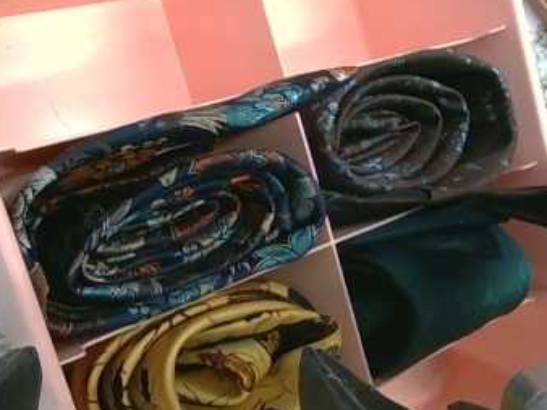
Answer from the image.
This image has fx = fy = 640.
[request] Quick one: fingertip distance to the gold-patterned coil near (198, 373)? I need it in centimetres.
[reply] 7.6 cm
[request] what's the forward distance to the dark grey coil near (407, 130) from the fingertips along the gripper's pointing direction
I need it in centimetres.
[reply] 15.7 cm
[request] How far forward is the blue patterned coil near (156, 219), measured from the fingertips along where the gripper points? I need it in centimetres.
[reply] 7.7 cm
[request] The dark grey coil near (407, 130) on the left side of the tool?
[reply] no
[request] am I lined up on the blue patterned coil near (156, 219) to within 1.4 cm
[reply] no
